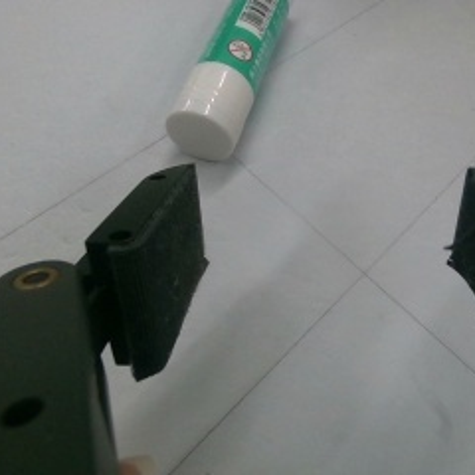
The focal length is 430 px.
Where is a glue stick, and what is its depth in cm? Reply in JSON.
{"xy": [206, 119], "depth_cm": 14.6}
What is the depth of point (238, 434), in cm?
12.3
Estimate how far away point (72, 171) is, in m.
0.156
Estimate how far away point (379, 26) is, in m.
0.213
